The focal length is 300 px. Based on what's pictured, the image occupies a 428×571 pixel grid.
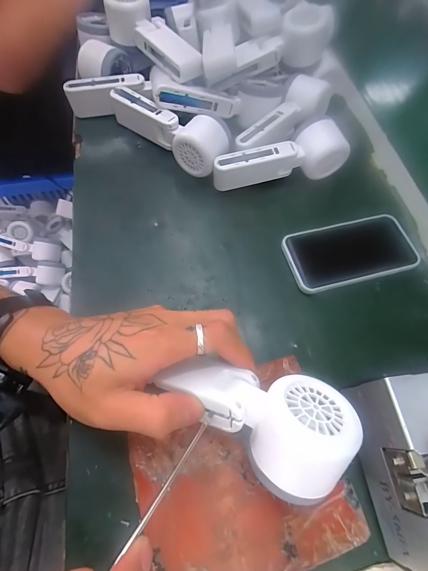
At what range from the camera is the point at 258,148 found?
35.1 centimetres

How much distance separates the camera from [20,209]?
2.517 ft

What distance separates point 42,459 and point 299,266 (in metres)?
0.374

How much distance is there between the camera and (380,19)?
87.5 cm

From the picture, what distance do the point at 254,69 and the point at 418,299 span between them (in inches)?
13.67

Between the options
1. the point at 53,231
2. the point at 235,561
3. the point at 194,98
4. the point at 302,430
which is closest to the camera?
the point at 302,430

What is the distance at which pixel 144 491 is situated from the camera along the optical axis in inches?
7.95

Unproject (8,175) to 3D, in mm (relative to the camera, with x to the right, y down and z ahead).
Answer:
(-485, -260, 703)

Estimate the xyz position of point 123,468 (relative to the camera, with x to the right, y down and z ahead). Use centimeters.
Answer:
(-7.3, 14.9, 24.2)

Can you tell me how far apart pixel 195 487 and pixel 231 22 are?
1.662 feet

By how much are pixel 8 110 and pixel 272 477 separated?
68.8 centimetres

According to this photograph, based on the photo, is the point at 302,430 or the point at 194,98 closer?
the point at 302,430

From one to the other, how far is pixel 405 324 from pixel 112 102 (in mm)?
431

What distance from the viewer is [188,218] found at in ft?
1.143

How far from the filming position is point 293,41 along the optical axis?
0.370 meters

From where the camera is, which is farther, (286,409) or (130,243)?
(130,243)

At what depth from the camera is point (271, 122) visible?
0.364 metres

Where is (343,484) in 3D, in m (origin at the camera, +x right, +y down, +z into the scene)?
(0.092, 0.142, 0.213)

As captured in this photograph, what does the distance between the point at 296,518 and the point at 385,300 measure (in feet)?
0.751

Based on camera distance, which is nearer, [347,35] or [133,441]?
[133,441]

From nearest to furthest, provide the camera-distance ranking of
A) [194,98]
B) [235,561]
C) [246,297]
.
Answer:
[235,561]
[246,297]
[194,98]

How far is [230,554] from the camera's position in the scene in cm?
19.0

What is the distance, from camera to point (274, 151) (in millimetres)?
352
